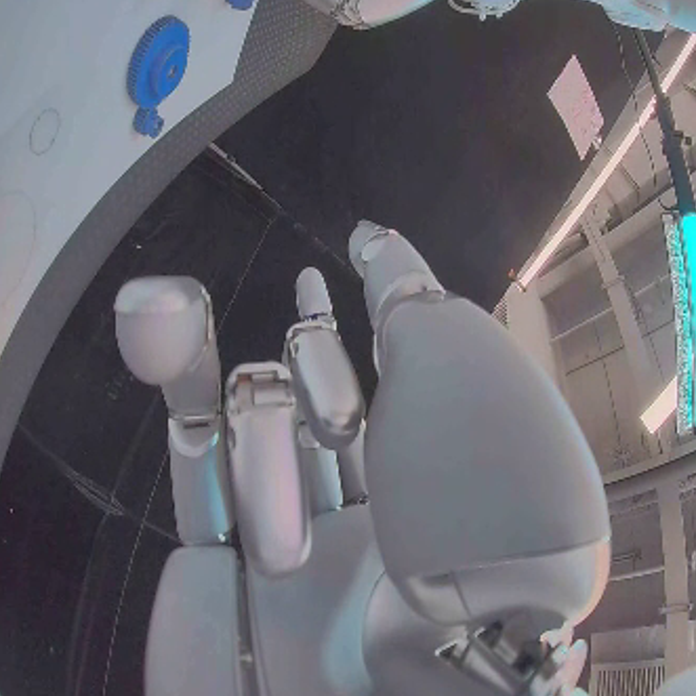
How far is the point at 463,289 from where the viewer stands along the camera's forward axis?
1126mm

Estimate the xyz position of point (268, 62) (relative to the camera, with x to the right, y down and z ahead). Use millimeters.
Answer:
(-136, -344, 341)

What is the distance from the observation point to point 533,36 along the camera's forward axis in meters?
0.600

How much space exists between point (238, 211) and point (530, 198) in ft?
3.613

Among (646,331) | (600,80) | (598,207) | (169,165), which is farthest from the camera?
(598,207)

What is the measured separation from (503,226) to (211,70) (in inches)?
42.98

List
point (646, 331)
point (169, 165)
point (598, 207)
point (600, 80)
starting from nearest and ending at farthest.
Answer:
point (169, 165)
point (600, 80)
point (646, 331)
point (598, 207)

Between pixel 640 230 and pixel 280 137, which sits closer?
pixel 280 137

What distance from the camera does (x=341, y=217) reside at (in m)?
0.987

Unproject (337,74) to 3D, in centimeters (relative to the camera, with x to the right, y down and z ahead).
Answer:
(-5.8, -69.3, 74.1)

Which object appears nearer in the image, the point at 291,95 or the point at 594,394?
the point at 291,95

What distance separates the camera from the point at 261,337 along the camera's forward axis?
2.904ft

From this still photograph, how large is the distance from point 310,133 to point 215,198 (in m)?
0.351

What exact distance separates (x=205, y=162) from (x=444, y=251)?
90.4 centimetres

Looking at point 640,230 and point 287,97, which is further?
point 640,230

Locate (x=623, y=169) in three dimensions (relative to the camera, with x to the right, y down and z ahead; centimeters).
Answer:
(259.6, -139.1, 164.1)

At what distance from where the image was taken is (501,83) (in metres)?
0.712

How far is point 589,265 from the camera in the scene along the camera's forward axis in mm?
2152

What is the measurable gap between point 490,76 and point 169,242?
111.0 centimetres

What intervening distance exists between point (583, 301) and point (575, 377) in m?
0.660

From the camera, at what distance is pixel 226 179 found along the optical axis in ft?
2.718

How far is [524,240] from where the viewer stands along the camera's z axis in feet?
3.306

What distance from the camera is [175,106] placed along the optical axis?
0.703 ft
